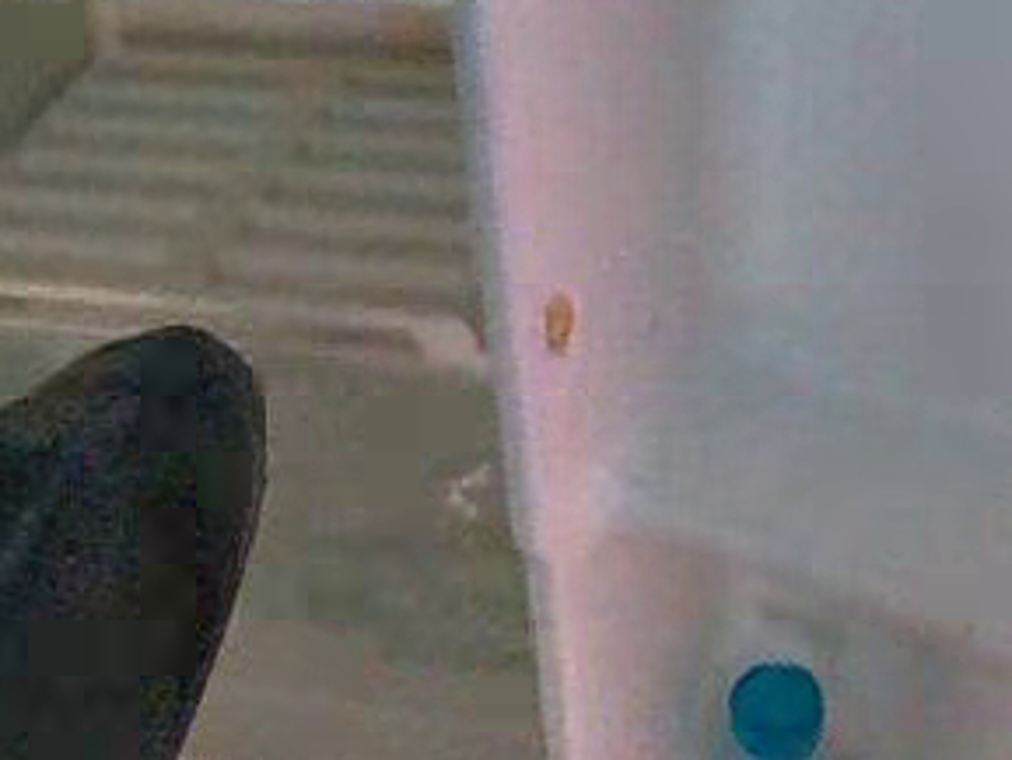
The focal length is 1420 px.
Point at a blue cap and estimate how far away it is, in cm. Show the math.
Position in the image: (779, 698)
Opposite edges: (730, 714), (824, 714)
Size in pixels = 824 - 730 = 94 px
Physical size ≈ 2.9 cm
Depth = focal length * physical size / size in pixels = 1420 * 2.9 / 94 = 43.8 cm
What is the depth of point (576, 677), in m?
0.39
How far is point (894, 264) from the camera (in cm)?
33.4
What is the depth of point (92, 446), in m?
0.08
